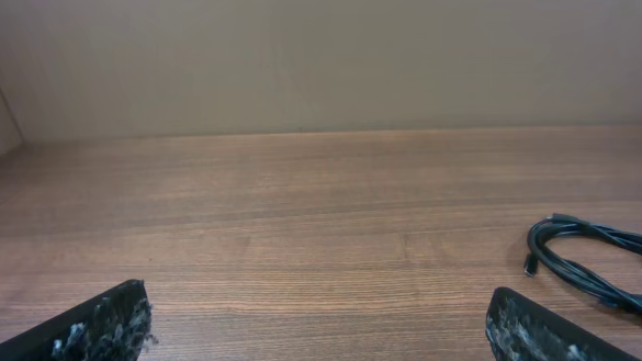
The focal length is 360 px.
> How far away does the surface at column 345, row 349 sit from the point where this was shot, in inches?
Depth: 10.6 in.
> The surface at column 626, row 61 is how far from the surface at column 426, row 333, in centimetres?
Close to 59.7 cm.
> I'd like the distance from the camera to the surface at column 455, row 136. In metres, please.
Looks like 0.590 m.
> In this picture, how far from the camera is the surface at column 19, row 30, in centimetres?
Estimated at 55.0 cm.
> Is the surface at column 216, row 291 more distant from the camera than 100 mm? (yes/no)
yes
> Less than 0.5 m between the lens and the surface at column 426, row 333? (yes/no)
yes
